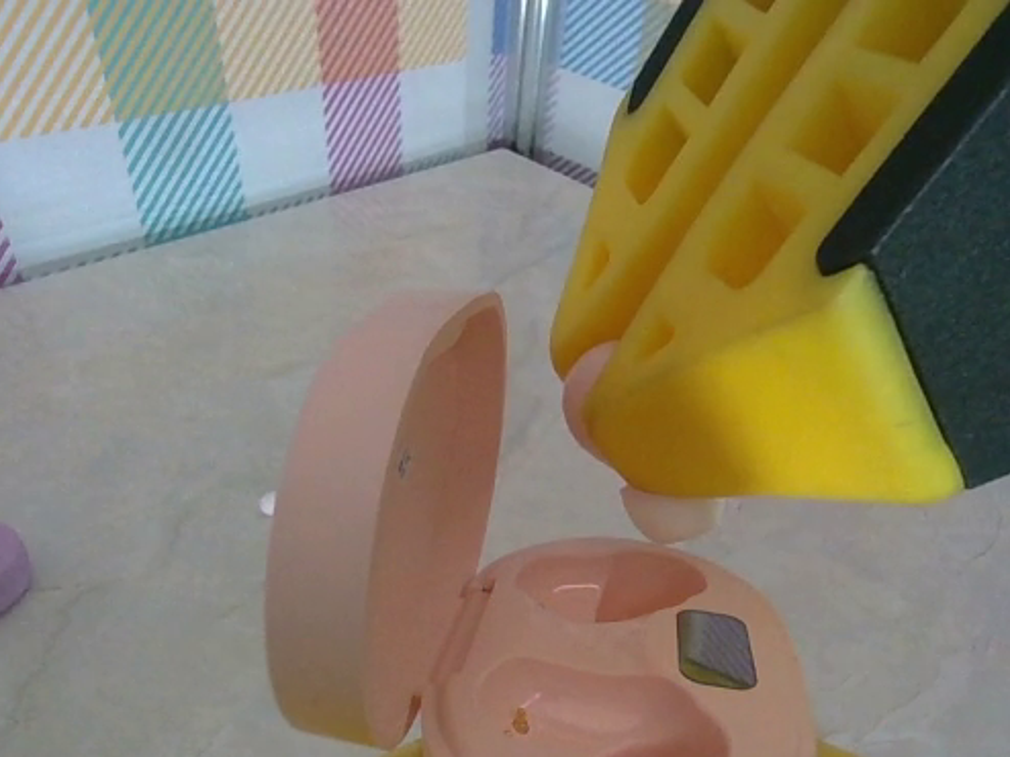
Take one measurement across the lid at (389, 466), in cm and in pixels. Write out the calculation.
Actual span ≈ 4.1 cm
Endpoints: (340, 737), (420, 296)
Span in the image = √((420 − 340)² + (737 − 296)²) = 448 px
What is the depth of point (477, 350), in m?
0.099
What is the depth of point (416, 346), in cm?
6.9
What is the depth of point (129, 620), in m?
0.348
